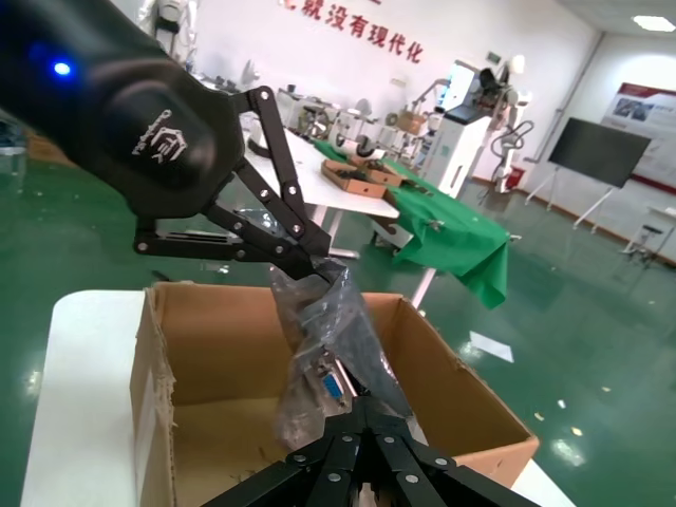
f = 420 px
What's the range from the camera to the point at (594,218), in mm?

6285 millimeters

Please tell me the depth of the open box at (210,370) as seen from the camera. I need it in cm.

47.5 centimeters

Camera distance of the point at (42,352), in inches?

57.2 inches

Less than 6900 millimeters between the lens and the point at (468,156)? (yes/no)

yes

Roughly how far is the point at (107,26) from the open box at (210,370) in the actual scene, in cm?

37.5 centimeters

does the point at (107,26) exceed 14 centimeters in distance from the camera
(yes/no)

yes

